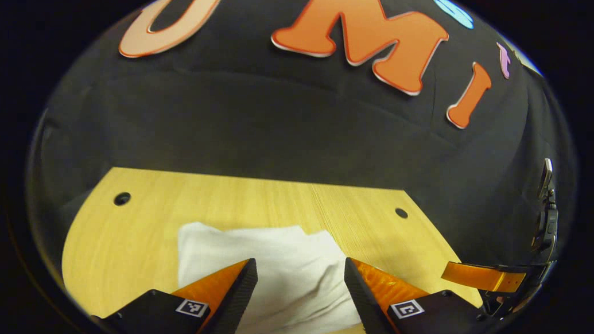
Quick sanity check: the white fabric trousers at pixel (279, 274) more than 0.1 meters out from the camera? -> yes
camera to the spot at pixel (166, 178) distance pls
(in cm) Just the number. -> 43.9
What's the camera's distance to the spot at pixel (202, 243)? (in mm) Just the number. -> 291
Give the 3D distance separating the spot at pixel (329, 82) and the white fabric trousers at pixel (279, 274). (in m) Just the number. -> 0.450
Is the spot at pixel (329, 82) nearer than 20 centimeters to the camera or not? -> no
